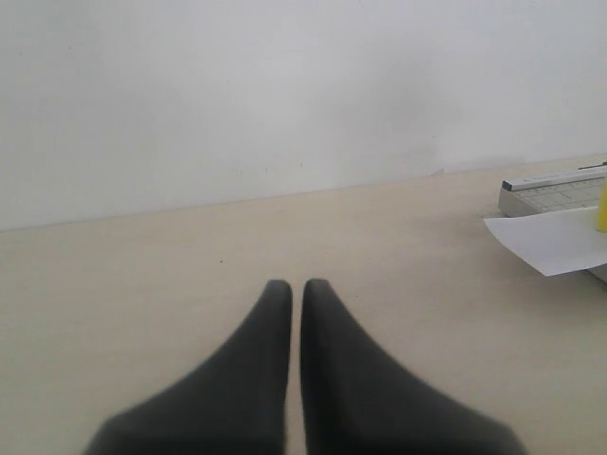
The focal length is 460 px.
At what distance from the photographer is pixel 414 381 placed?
0.072 m

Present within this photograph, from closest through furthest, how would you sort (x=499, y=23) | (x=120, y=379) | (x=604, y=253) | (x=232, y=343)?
(x=232, y=343) → (x=120, y=379) → (x=604, y=253) → (x=499, y=23)

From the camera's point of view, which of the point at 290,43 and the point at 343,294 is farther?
the point at 290,43

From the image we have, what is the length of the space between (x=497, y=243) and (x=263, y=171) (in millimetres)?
333

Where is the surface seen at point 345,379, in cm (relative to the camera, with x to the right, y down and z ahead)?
(0.7, 2.6, 7.0)

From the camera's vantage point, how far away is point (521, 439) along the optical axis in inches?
12.51

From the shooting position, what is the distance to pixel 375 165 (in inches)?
28.12

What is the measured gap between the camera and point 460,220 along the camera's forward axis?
1.979 feet

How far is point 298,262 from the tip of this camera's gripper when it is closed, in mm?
419

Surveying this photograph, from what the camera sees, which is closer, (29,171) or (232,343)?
(232,343)

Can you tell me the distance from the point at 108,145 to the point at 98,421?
14.95 inches

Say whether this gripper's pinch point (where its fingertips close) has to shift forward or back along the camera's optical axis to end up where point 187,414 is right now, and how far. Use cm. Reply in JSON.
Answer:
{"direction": "back", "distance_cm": 6.4}

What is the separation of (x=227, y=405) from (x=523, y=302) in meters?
0.455

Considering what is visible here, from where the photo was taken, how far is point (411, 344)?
407mm

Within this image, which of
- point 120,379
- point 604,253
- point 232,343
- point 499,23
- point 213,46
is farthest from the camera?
point 499,23

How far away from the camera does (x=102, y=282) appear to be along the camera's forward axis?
0.527 meters

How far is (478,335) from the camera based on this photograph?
1.354ft

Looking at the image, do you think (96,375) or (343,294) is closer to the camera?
(96,375)

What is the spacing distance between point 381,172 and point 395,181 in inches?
1.20

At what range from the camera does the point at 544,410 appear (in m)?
0.337

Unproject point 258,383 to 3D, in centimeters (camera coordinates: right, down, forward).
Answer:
(-0.6, 2.6, 6.8)

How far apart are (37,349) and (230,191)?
1.090 feet

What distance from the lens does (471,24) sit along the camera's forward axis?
0.642 metres

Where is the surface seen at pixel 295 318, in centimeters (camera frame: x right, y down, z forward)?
(0.0, 2.7, 11.1)

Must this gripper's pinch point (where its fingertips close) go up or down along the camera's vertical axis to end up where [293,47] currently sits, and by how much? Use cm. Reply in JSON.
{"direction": "up", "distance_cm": 24.0}

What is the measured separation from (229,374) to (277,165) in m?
0.619

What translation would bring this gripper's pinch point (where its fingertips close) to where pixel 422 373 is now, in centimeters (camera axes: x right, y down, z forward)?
(10.3, 10.7, 25.5)
